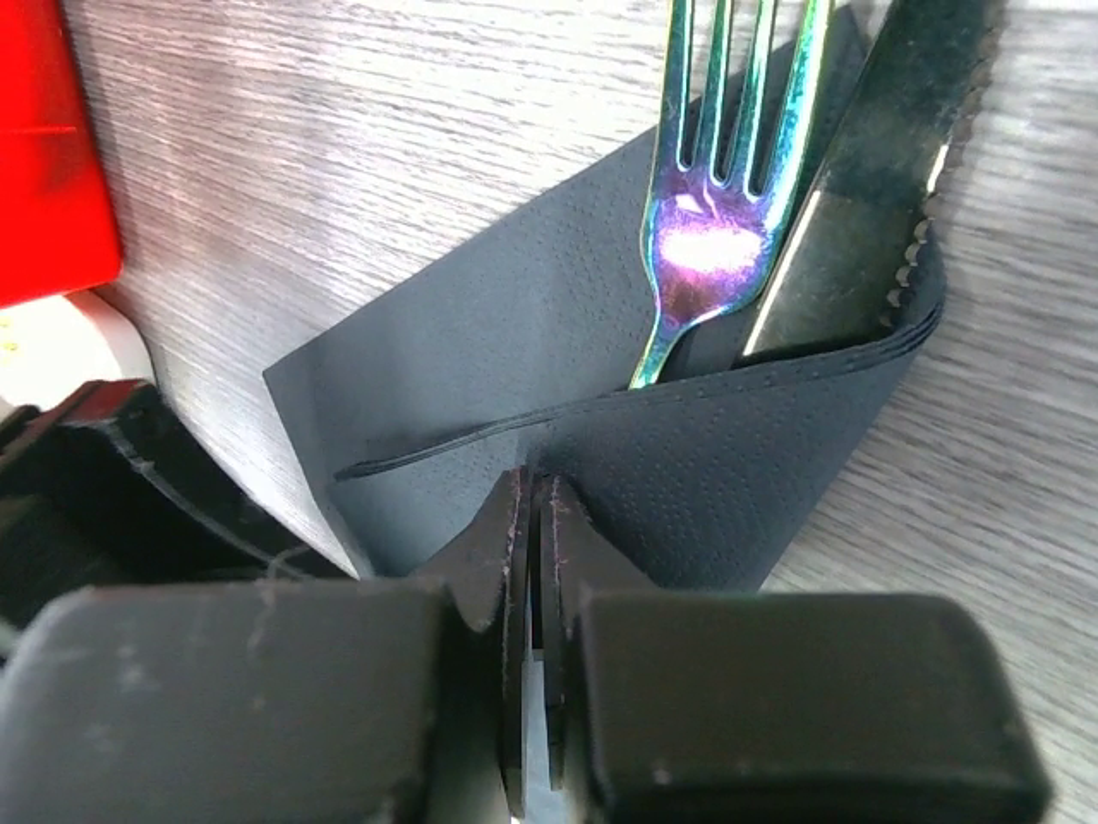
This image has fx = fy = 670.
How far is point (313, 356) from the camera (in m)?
0.198
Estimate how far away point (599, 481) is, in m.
0.132
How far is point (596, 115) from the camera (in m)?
0.114
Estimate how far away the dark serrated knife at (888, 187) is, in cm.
8.5
